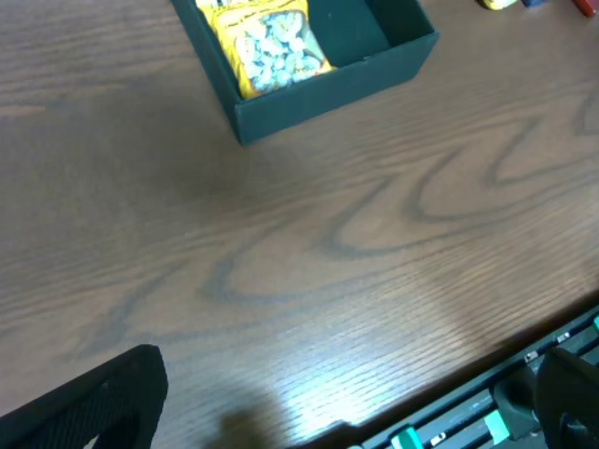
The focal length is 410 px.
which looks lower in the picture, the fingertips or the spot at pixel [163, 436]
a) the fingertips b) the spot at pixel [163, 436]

b) the spot at pixel [163, 436]

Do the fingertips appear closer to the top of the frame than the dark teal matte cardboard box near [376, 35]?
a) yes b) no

b) no

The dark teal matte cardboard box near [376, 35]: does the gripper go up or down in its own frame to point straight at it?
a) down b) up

b) up

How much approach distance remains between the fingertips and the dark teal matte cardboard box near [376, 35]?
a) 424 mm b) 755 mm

a) 424 mm

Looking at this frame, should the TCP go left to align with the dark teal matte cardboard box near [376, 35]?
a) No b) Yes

a) No

